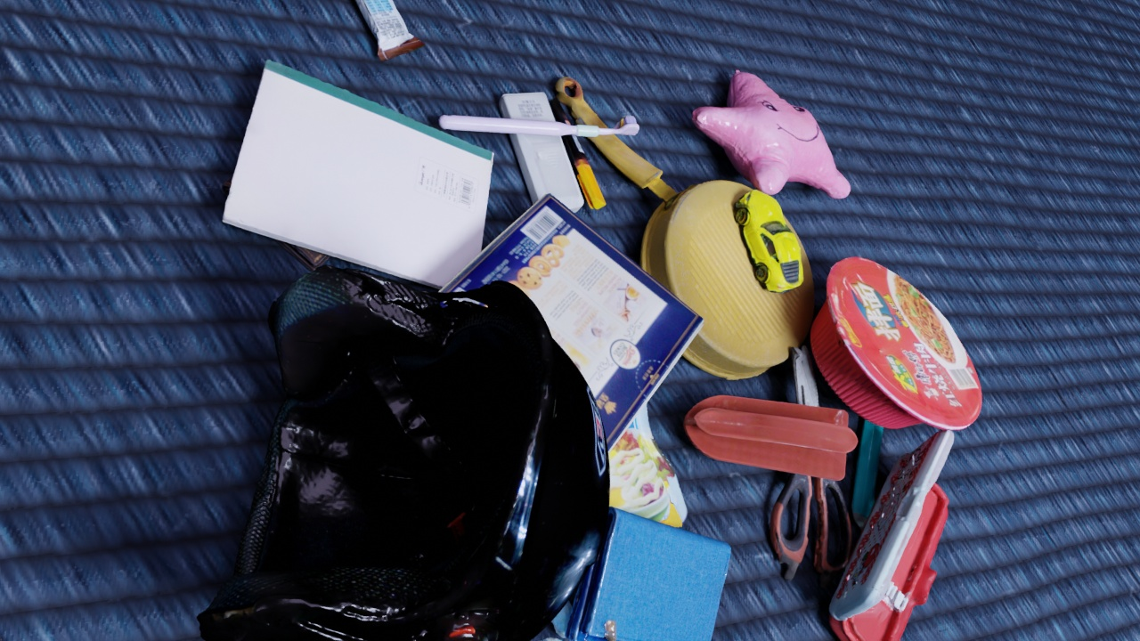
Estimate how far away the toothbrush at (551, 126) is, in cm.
75.8
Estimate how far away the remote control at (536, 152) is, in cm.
77.6
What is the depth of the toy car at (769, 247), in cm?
79.1
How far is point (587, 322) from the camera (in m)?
0.658
